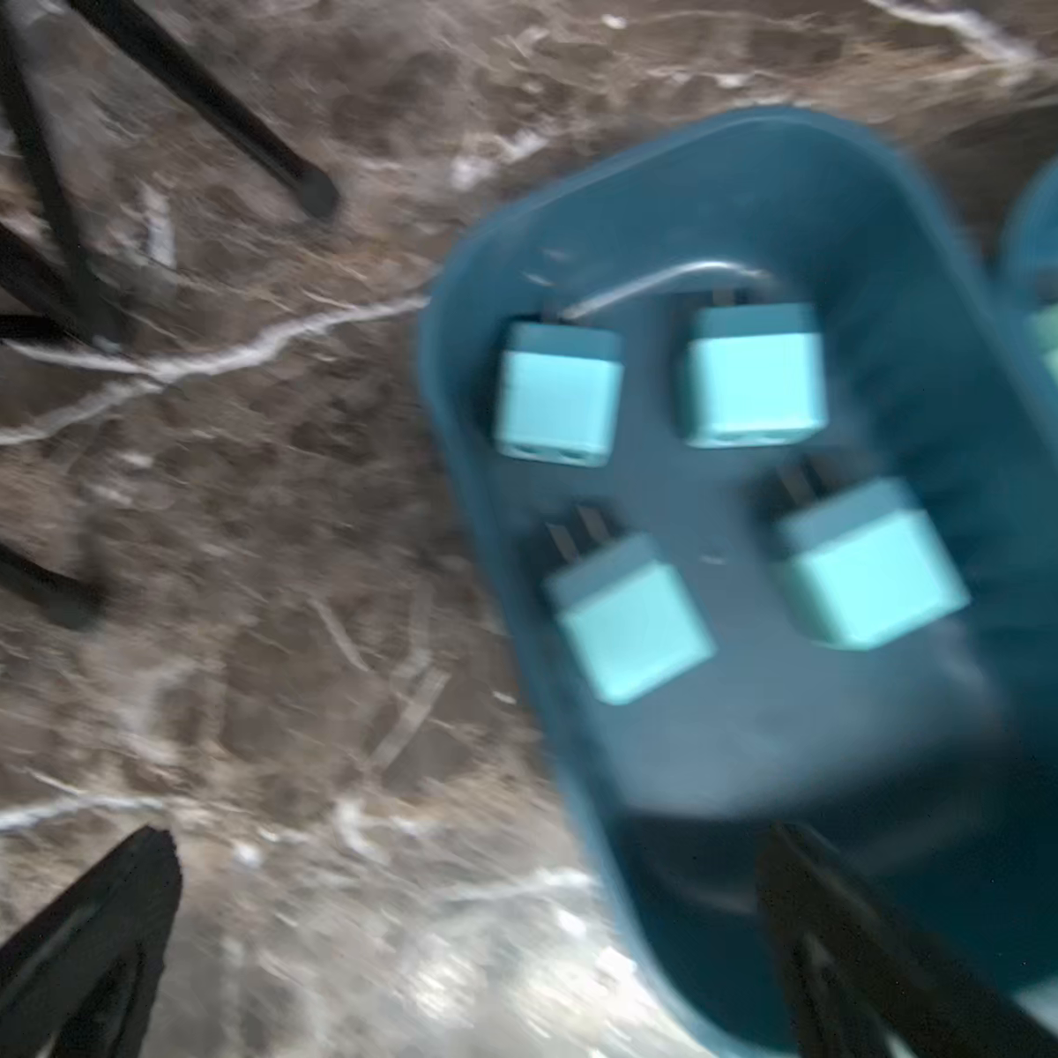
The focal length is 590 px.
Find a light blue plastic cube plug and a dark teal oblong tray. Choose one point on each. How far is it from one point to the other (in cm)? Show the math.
Light blue plastic cube plug: at (557, 402), depth ≈ 21.8 cm
Dark teal oblong tray: at (1004, 758), depth ≈ 20.3 cm
Offset in the image plane ≈ 19.1 cm
Depth offset = 21.8 − 20.3 = 1.5 cm
Distance = √(offset in the image plane² + depth offset²) = √(19.1² + 1.5²) = 19.2 cm
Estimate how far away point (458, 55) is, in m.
0.279
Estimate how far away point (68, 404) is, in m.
0.269
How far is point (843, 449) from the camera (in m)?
0.231
